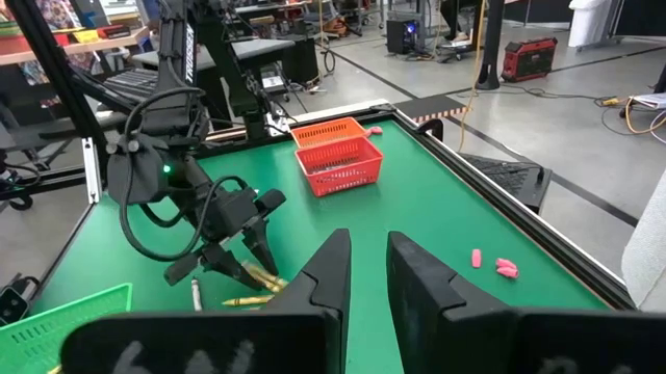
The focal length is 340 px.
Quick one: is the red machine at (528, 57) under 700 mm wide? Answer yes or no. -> Yes
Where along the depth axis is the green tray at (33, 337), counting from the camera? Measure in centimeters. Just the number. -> 39.9
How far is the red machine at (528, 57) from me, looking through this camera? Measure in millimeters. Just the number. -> 3356
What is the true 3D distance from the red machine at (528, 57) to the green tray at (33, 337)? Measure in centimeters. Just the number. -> 401.9
